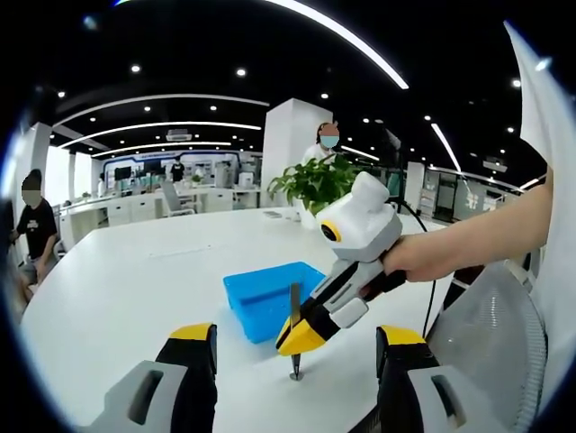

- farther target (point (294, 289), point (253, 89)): Point (253, 89)
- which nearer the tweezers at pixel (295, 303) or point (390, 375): Point (390, 375)
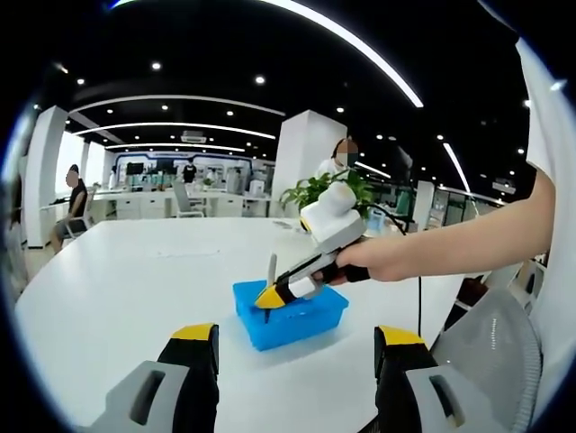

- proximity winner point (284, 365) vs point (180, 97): Point (284, 365)
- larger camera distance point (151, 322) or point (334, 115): Point (334, 115)
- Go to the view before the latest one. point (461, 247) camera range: 14.3 cm
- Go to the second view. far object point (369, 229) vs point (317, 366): Point (369, 229)
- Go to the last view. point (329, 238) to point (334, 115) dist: 374.5 cm
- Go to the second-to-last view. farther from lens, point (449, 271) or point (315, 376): Point (315, 376)
